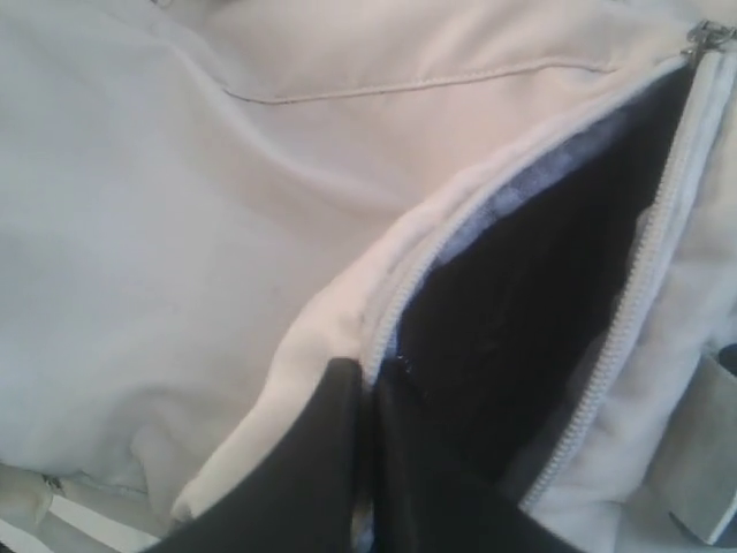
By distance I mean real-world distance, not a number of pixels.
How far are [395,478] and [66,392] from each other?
23.0cm

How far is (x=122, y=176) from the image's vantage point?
0.29 meters

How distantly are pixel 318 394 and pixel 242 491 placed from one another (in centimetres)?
3.0

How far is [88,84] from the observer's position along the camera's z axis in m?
0.29

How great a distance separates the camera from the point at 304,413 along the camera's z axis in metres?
0.09

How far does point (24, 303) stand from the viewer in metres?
0.27

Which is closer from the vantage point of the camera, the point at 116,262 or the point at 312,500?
the point at 312,500

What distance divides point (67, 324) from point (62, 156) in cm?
8.5

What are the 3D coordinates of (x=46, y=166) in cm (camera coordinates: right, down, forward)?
(-15.9, -4.1, 28.3)

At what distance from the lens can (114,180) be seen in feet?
0.95

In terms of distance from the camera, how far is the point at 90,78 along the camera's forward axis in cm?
29.3

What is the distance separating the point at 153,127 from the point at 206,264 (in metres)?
0.08

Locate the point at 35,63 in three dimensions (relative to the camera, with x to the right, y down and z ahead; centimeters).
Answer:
(-16.7, -9.3, 28.7)

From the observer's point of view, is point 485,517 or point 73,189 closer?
point 485,517

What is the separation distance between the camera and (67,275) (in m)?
0.27

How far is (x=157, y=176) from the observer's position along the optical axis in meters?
0.29
